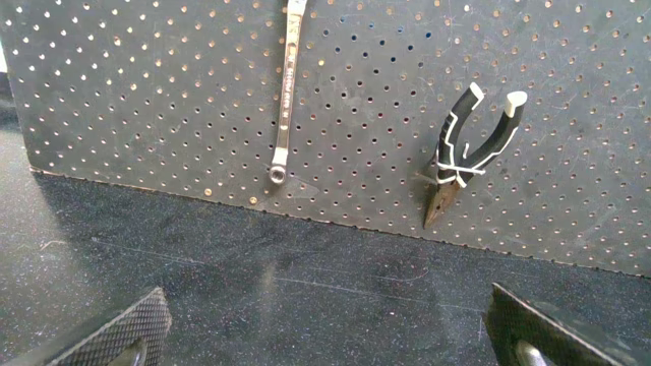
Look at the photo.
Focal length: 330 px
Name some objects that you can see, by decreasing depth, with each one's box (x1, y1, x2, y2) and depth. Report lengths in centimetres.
black perforated pegboard: [0, 0, 651, 274], 33.0 cm
silver metal wrench: [270, 0, 307, 185], 31.9 cm
black-handled pliers: [424, 82, 527, 229], 30.4 cm

